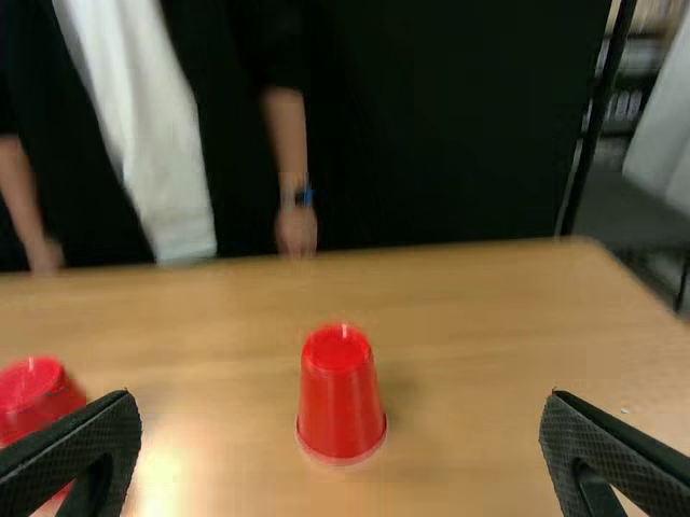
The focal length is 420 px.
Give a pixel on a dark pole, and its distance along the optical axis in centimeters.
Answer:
[598, 119], 107.3 centimeters

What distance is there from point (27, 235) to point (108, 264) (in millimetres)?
136

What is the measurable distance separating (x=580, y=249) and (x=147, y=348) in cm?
68.0

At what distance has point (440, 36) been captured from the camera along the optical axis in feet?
2.553

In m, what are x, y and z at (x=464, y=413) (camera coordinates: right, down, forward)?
(0.134, 0.163, 0.442)

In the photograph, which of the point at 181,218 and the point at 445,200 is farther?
the point at 445,200

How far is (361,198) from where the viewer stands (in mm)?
926

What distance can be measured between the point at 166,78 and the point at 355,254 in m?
0.389

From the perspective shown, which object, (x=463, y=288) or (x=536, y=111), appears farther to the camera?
(x=536, y=111)

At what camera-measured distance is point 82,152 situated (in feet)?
2.116

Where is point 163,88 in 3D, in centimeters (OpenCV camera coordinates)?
(-25.3, -24.9, 60.0)

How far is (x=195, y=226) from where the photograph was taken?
0.719m

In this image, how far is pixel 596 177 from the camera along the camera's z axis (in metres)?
1.837

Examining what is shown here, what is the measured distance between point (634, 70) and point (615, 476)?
258.1cm

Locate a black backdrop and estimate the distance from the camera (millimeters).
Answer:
[452, 107], 850 millimeters

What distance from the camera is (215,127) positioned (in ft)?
2.124

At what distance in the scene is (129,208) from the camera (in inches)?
27.46

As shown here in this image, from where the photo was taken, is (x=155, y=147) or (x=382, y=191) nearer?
(x=155, y=147)

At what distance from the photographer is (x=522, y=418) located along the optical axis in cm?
43.4
